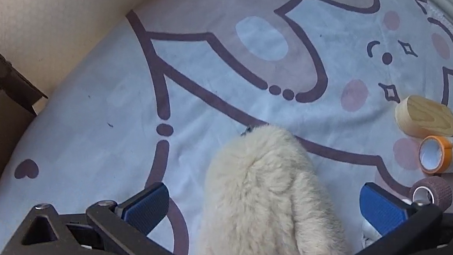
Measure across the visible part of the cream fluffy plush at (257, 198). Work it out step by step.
Actual span ≈ 8.8 cm
Edge pixels: (205, 198), (329, 199)
Apparent span = √((329 - 205)² + (199 - 198)²) = 124 px
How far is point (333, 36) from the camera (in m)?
0.343
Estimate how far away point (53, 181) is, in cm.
20.6
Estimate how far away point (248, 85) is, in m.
0.288
